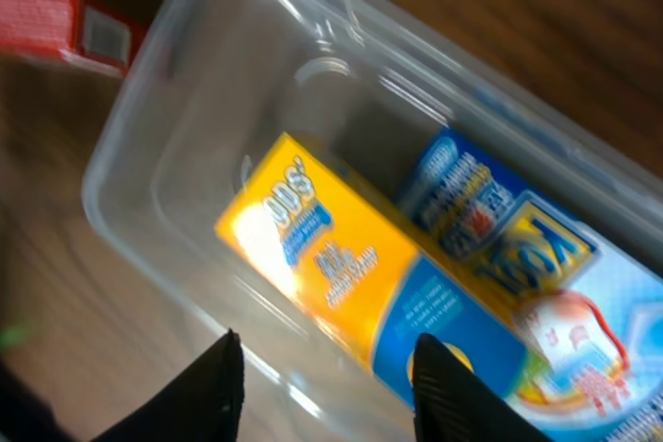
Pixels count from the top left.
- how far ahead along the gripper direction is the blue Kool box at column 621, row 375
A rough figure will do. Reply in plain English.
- Counting only the direction the gripper points, the blue Kool box at column 621, row 375 is ahead of the jaw tips by 7 centimetres.
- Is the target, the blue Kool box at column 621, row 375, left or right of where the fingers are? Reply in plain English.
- The side of the gripper that the blue Kool box at column 621, row 375 is on is the right.
